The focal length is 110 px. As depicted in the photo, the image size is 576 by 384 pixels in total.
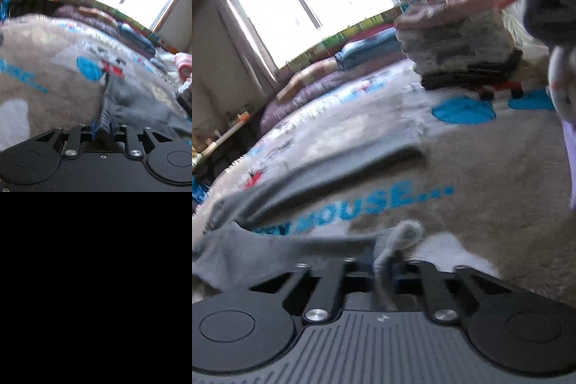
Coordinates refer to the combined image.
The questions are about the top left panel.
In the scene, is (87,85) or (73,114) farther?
(87,85)

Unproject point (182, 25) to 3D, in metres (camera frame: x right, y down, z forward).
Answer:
(1.500, -1.246, 1.165)

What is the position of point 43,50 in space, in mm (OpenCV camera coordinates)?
(-142, -120, 253)

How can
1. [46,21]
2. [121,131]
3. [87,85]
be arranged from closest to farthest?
[121,131]
[87,85]
[46,21]

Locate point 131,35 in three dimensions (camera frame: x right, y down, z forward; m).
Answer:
(0.412, -0.719, 1.123)

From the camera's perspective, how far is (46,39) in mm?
308

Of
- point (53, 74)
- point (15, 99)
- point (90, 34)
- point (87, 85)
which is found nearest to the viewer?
point (15, 99)

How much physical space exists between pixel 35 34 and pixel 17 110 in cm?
31.0

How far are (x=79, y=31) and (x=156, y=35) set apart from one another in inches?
58.20

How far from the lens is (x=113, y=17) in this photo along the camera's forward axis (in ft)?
4.322

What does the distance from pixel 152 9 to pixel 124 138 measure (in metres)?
2.077

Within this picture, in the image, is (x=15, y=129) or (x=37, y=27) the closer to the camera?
(x=15, y=129)

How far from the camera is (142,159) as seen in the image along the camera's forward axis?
5.4 cm

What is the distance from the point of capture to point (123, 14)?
4.145 ft

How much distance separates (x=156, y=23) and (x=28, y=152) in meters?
2.138

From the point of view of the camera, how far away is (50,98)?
0.558 ft

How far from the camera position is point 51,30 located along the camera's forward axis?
0.396 m

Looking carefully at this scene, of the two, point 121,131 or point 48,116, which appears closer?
point 121,131

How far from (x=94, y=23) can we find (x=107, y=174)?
130.6 cm

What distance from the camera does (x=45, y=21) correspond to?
449mm

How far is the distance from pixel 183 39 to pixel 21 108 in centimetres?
231.0

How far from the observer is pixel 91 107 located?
20.7 cm

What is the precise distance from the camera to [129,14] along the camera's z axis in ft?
4.404
